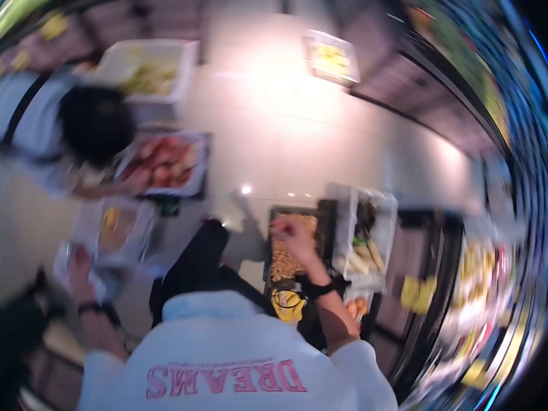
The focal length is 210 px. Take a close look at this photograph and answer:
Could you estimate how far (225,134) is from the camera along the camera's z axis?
1.27 meters

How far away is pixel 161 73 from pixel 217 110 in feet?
1.46

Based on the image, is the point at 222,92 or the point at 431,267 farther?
the point at 222,92

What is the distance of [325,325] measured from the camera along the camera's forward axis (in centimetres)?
40.2

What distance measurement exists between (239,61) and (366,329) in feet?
6.55

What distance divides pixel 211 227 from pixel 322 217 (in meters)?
0.73

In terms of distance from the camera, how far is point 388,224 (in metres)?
1.12

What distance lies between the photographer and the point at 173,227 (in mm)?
1143

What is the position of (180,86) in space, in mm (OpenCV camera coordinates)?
(-526, -687, 987)

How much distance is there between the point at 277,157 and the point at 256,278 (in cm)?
75.7

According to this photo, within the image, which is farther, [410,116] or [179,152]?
[410,116]

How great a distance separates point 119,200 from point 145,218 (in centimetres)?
16.8

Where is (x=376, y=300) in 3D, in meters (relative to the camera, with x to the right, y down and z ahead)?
(0.647, 0.591, 1.110)

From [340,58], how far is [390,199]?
122.6cm

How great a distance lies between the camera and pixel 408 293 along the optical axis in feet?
2.91

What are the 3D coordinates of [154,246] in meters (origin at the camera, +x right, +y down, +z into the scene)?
(-0.675, 0.246, 1.047)

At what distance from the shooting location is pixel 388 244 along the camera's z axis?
1.14 meters

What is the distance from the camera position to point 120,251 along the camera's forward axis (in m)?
0.88

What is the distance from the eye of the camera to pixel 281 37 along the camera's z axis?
124.1cm

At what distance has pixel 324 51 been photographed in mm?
1340
